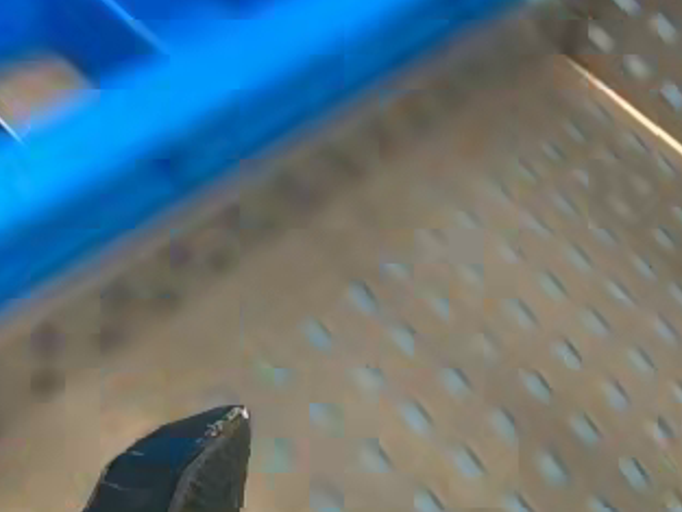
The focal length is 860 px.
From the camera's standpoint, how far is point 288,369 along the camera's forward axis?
0.689 ft

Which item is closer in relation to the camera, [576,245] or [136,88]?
[136,88]

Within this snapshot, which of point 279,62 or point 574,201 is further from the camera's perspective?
point 574,201

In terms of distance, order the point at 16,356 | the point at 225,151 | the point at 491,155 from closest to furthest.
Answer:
the point at 16,356 → the point at 225,151 → the point at 491,155

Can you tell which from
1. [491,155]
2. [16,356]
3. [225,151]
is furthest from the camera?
[491,155]

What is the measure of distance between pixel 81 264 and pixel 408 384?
3.34 inches

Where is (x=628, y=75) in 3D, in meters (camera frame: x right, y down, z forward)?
(0.099, -0.062, 0.300)

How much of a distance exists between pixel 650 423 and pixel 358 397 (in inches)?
3.34

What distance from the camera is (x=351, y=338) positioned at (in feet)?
0.723

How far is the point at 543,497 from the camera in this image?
0.691ft

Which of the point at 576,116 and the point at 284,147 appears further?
the point at 576,116

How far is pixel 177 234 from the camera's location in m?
0.218

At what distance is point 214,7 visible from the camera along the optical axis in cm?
28.0

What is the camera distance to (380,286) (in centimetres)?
23.2

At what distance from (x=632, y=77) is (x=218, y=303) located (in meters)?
0.173

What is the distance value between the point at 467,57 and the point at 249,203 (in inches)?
3.97

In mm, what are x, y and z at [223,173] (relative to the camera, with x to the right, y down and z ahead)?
(-31, -21, 230)

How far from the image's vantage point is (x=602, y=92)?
304 mm

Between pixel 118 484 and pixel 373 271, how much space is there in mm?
159

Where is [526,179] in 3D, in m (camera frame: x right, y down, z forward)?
(0.057, -0.023, 0.269)

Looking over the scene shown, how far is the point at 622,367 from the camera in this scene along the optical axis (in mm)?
241

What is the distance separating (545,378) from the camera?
0.232 metres

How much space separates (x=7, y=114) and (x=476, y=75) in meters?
0.145
